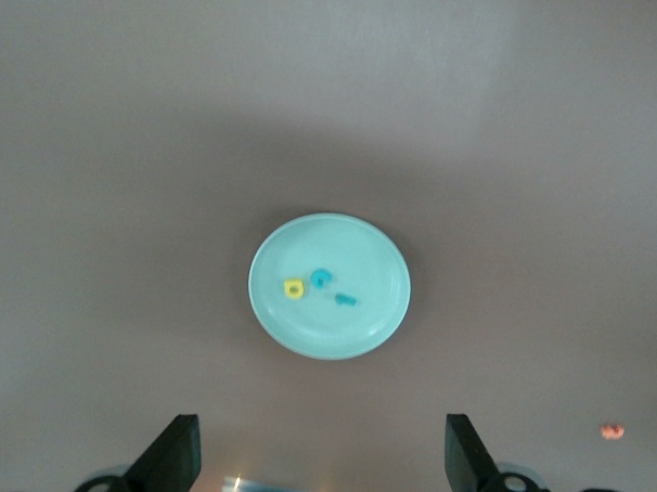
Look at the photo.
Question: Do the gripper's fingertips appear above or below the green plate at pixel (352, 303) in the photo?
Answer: below

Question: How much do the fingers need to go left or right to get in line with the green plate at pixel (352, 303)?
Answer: right 0.013 meters

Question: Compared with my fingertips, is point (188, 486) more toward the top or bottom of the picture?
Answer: bottom

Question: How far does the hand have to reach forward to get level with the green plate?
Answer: 0.383 meters

